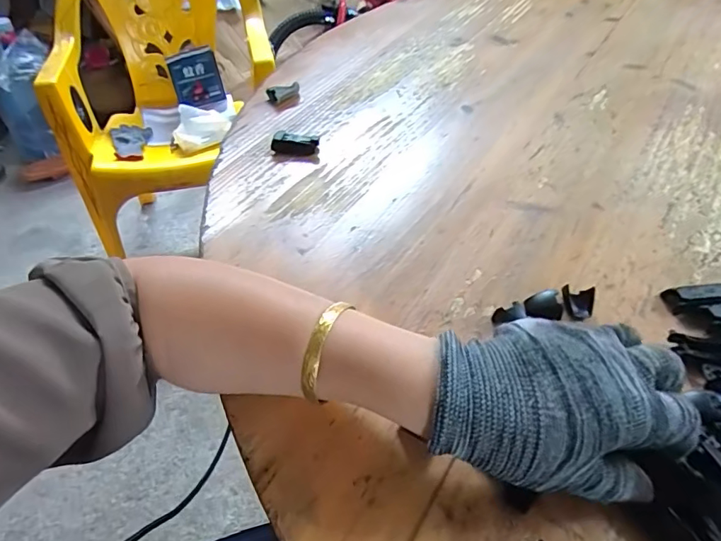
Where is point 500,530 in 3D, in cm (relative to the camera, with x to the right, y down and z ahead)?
(6.9, 12.9, 24.9)

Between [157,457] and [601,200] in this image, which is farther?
[157,457]

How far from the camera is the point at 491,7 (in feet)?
2.49

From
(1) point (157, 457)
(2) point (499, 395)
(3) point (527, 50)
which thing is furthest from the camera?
(1) point (157, 457)

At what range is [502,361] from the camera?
0.23 m

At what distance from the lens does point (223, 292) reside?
26.9 centimetres

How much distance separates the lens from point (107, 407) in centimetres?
25.2

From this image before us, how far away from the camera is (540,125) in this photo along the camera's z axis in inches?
20.28

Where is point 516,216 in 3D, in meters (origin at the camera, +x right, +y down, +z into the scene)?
(0.127, -0.045, 0.415)

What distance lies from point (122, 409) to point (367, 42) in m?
0.59

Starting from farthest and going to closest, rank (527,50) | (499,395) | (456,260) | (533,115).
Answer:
(527,50)
(533,115)
(456,260)
(499,395)

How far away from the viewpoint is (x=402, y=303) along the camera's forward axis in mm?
351

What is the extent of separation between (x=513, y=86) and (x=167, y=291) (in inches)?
18.80

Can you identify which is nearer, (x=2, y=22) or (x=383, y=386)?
(x=383, y=386)

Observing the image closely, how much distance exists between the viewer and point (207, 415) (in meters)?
1.14

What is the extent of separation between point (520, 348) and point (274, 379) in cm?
13.0

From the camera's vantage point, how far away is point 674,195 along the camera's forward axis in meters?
0.43

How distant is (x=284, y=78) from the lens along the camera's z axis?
58.9 centimetres

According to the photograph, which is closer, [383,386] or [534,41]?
[383,386]

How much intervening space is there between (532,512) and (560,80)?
1.647ft

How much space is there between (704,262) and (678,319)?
0.225 feet

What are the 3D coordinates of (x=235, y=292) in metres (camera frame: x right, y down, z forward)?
(-0.071, 0.013, 0.269)

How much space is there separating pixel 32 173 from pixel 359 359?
2212mm
